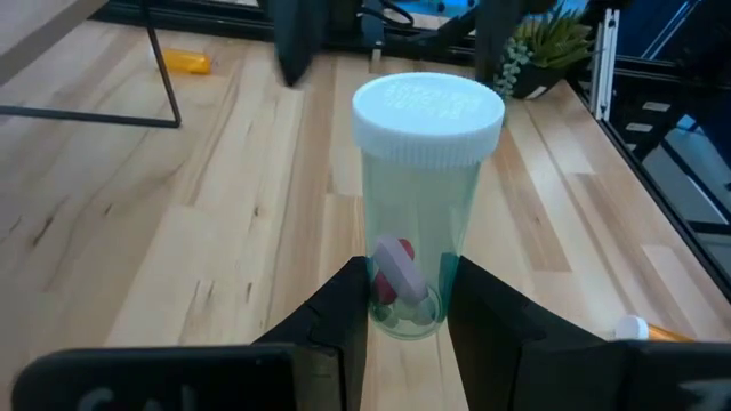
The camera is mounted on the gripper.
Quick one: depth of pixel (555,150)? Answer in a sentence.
Pixel (555,150) has a depth from the camera of 17.7 inches.
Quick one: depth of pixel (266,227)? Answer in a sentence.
Pixel (266,227) has a depth from the camera of 12.2 inches.
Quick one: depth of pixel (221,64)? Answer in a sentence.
Pixel (221,64) has a depth from the camera of 18.6 inches.
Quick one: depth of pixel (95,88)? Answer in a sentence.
Pixel (95,88) has a depth from the camera of 15.9 inches.
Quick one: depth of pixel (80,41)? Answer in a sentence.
Pixel (80,41) has a depth from the camera of 18.2 inches.
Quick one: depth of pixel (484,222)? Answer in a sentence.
Pixel (484,222) has a depth from the camera of 13.9 inches.
